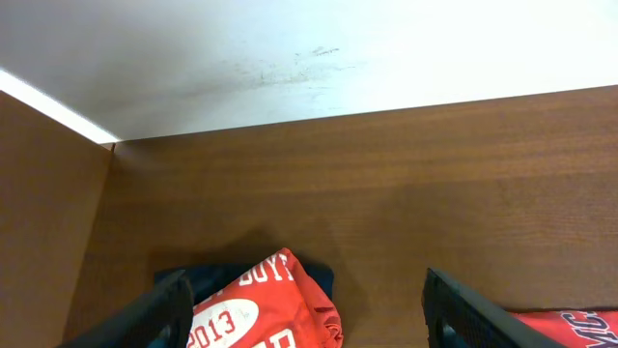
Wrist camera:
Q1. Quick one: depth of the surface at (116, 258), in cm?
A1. Roughly 60.5 centimetres.

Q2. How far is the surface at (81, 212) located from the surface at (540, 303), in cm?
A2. About 81.6 centimetres apart.

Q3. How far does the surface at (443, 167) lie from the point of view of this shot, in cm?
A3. Looks like 52.1 centimetres.

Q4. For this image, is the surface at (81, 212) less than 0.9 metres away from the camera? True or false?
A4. True

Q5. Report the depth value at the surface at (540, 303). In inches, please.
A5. Approximately 16.6 inches.

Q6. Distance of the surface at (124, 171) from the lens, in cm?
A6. The camera is 68.4 centimetres from the surface at (124, 171).

